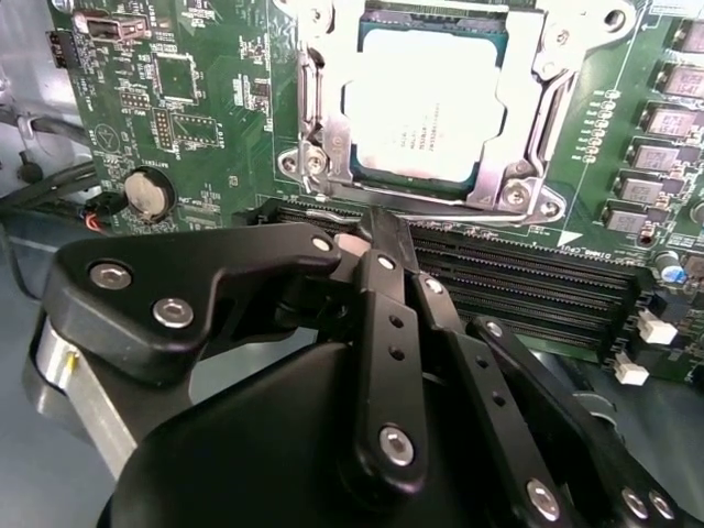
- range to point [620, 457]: 91 millimeters
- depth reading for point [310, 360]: 84 millimeters
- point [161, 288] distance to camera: 76 millimeters
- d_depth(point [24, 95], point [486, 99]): 75 millimeters
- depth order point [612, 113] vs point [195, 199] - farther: point [195, 199]
